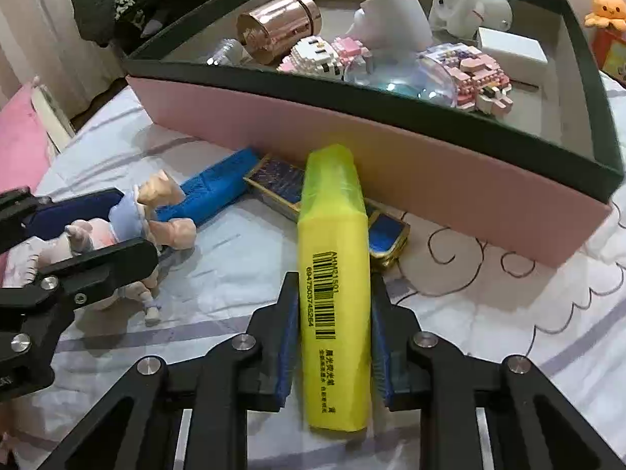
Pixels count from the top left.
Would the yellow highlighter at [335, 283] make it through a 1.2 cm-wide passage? No
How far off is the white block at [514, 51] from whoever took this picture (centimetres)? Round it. 16
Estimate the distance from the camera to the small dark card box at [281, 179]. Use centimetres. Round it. 14
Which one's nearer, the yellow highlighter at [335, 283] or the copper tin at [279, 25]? yellow highlighter
